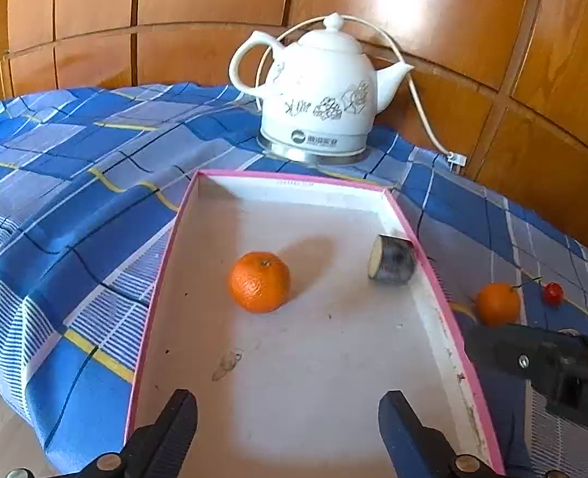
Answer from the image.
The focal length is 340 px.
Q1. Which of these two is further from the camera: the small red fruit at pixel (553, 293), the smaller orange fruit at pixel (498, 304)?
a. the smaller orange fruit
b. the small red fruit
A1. b

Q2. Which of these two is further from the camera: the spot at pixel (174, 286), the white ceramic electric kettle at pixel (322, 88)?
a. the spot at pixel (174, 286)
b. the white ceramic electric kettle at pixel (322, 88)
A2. b

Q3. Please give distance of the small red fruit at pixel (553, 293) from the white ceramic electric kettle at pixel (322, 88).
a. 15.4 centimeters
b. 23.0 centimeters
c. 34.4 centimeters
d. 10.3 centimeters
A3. c

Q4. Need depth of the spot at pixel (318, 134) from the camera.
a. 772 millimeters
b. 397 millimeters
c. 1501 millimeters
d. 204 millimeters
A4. b

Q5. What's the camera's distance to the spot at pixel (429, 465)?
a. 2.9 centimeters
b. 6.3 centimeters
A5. b

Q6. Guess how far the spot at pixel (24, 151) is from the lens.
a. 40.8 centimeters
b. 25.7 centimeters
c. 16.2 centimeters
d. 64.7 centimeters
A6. a

